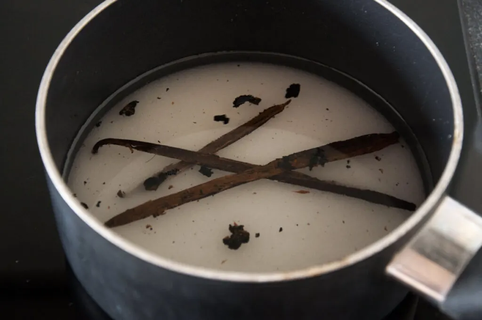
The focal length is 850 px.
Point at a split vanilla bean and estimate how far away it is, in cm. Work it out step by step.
Location: (241, 167)
Edges: (99, 141), (415, 206)
Apparent size = sqrt((415 - 99)^2 + (206 - 141)^2) = 323 px
Physical size: about 14.1 cm
Distance = focal length * physical size / apparent size = 850 * 14.1 / 323 = 37.1 cm
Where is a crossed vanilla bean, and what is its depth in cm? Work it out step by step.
Location: (252, 171)
Edges: (107, 221), (396, 141)
Apparent size = sqrt((396 - 107)^2 + (221 - 141)^2) = 300 px
Physical size: about 13.1 cm
Distance = focal length * physical size / apparent size = 850 * 13.1 / 300 = 37.1 cm
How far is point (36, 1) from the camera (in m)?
0.412
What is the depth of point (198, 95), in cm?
40.2
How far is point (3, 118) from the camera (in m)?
0.376
